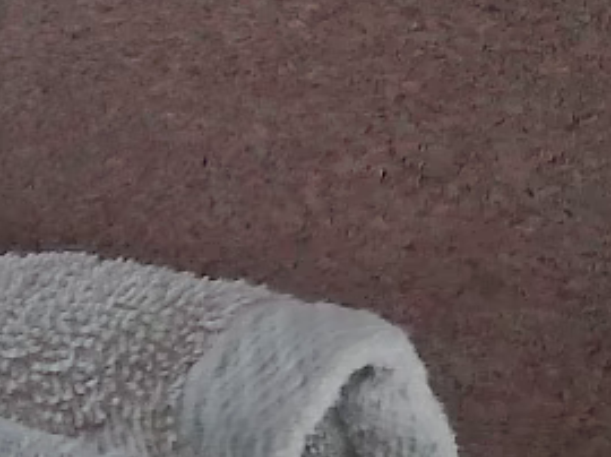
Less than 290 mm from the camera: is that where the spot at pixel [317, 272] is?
Yes
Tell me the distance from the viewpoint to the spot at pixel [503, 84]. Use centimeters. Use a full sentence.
Along the camera's viewing axis, the spot at pixel [503, 84] is 14.3 cm out.
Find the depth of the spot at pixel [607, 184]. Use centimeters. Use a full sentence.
The estimated depth of the spot at pixel [607, 184] from the camera is 13.6 cm.
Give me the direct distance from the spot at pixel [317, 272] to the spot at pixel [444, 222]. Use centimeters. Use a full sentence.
The spot at pixel [317, 272] and the spot at pixel [444, 222] are 1.9 cm apart.
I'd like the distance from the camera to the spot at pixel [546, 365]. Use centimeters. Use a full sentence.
The distance between the lens and the spot at pixel [546, 365] is 13.9 cm.
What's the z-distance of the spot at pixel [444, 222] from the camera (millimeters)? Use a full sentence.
The distance between the lens and the spot at pixel [444, 222] is 147 mm.
